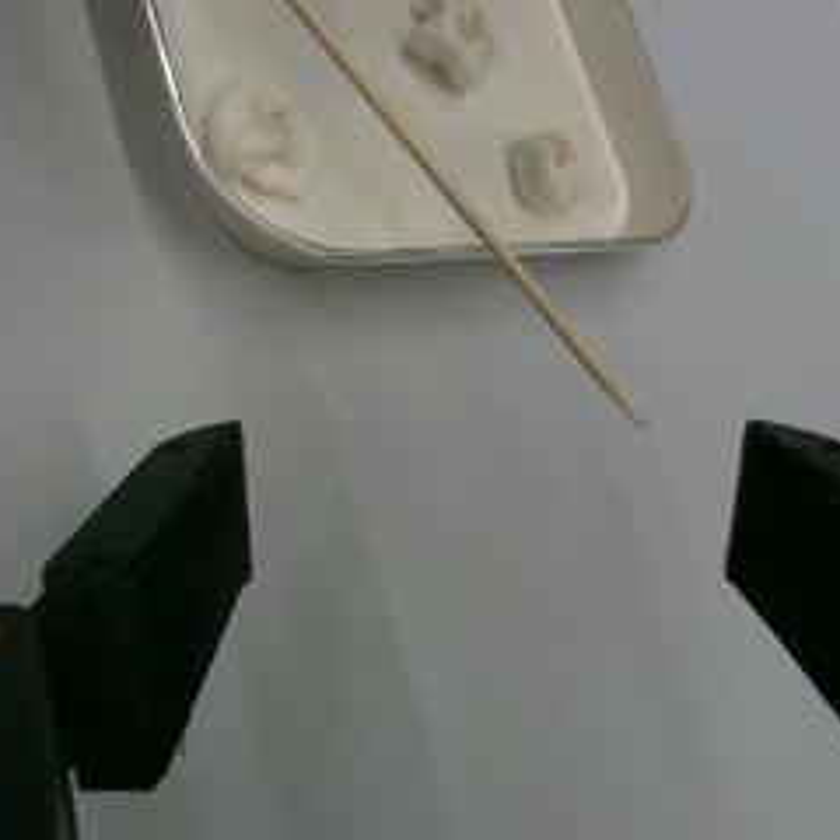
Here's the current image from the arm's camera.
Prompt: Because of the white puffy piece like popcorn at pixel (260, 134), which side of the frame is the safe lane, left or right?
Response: right

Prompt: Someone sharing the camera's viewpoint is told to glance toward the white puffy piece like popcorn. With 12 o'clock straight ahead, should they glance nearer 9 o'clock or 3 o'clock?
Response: 9 o'clock

